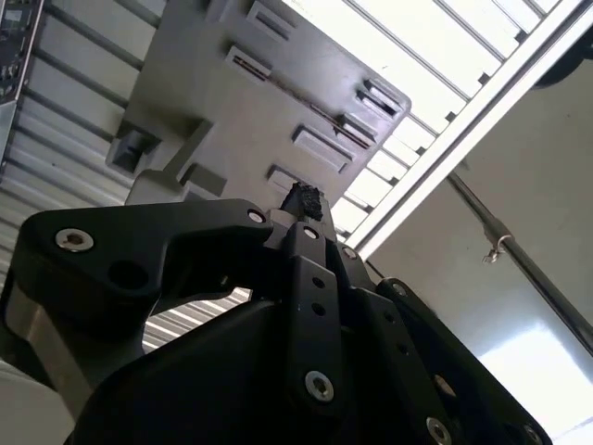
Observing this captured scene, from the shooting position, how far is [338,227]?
1.330 feet

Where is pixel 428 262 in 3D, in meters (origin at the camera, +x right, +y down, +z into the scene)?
(0.524, 0.162, 1.441)

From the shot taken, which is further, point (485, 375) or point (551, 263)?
point (551, 263)

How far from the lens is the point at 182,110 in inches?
13.08

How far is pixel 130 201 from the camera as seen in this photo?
0.22 meters

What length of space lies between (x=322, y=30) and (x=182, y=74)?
12.6 cm

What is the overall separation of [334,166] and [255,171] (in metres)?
0.08

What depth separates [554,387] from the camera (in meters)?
1.88

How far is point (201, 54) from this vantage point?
30.7 centimetres

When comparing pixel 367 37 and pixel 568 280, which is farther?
pixel 568 280

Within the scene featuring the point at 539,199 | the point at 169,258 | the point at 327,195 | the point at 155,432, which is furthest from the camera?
the point at 539,199

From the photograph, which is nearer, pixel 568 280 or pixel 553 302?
pixel 553 302

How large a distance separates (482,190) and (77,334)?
1402mm

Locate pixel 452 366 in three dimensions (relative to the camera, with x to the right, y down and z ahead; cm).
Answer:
(3.9, 3.6, 9.1)

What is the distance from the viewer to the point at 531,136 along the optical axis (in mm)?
1174

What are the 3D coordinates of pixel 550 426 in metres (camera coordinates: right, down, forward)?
(1.443, 1.159, 2.052)

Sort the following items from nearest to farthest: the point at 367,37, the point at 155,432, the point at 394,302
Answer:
the point at 155,432 < the point at 394,302 < the point at 367,37

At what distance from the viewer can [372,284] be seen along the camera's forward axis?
0.12 meters

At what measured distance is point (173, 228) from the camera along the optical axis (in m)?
0.09

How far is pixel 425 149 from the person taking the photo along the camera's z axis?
1.170 ft

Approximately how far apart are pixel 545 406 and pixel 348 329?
2490 mm

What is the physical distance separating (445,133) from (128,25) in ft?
0.97

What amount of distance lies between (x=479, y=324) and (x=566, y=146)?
32.79 inches
